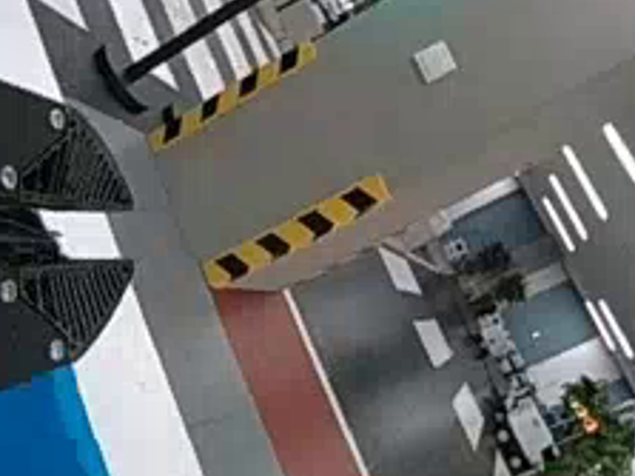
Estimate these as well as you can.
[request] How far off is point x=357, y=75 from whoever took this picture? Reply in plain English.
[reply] It's about 2.35 m away.
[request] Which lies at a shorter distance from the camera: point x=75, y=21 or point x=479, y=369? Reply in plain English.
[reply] Point x=75, y=21 is in front.
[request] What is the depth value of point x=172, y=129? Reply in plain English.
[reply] 2.58 m from the camera.
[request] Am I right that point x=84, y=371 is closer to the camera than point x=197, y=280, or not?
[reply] yes
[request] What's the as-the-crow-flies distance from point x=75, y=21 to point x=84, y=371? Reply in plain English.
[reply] That's roughly 2.48 m.
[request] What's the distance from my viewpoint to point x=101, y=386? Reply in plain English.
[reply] Close to 0.39 m.
